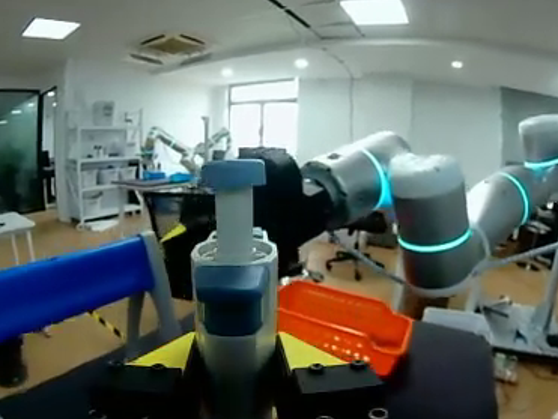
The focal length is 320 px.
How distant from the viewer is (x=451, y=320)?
162.5 centimetres

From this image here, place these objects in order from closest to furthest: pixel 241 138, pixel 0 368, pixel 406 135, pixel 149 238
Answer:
pixel 149 238, pixel 0 368, pixel 406 135, pixel 241 138

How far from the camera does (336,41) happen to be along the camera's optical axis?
359.6 centimetres

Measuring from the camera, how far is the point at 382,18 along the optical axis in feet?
9.122

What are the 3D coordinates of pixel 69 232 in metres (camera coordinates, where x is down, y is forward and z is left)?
(0.299, 3.635, 2.797)

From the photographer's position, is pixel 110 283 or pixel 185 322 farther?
pixel 185 322

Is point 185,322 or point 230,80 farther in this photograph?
point 230,80

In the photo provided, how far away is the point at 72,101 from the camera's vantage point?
3805mm

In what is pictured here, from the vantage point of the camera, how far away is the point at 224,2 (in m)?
2.648

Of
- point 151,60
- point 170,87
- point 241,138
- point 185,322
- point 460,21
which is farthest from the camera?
point 241,138

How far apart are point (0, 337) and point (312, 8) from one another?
11.374 feet

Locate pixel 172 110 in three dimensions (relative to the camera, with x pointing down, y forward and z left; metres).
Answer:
(-1.878, 5.535, 1.953)

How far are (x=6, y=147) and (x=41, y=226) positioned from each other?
1753 mm

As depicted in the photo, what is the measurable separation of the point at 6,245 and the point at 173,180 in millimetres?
2328

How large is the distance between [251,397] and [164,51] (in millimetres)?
4877

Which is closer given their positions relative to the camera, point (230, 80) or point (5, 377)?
point (5, 377)

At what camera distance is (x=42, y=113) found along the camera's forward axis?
14.288ft

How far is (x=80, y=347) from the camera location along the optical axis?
1.495 m

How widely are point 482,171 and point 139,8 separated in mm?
5263

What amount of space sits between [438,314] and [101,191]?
444.7 cm

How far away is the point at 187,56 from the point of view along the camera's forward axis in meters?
4.484

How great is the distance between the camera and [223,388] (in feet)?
0.293

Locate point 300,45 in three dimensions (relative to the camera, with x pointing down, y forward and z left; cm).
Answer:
(-215.0, 381.7, -33.4)
